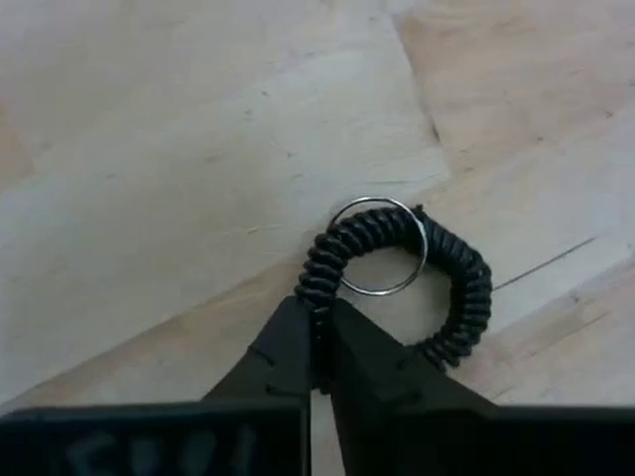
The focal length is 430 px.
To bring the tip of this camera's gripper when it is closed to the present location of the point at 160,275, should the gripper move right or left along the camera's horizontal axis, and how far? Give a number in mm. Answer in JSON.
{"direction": "left", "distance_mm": 33}

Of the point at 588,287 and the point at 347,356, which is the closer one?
the point at 347,356

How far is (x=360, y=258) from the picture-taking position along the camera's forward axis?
0.330 feet

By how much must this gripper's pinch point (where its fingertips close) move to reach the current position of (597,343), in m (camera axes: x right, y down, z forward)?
(0.068, 0.006, 0.001)

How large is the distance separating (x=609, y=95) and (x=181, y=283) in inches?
4.25

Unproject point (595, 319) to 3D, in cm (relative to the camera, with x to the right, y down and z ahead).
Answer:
(6.8, 2.0, 11.0)

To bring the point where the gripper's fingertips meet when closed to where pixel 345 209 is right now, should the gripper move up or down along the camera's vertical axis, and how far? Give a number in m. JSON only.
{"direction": "up", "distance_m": 0.026}

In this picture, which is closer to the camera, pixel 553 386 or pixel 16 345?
pixel 16 345

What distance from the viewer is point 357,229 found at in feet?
0.31

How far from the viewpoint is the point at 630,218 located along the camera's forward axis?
0.363 ft

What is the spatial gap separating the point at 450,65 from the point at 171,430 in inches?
3.60

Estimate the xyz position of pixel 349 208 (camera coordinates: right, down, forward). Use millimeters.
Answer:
(7, -6, 94)

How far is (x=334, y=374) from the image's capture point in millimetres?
89

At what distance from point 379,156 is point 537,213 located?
0.04 meters

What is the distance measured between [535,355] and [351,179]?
64mm

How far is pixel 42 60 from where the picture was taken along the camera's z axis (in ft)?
0.25

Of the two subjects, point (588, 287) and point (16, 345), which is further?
point (588, 287)

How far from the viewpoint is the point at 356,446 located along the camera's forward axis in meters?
0.08

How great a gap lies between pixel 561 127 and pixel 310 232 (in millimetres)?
64

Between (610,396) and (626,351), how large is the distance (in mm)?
12

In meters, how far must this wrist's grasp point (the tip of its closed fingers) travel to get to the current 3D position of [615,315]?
0.07

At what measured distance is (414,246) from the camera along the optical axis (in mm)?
100

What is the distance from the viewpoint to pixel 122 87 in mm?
80

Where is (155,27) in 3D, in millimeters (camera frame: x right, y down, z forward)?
(-31, -41, 80)

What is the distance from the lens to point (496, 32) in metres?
0.10
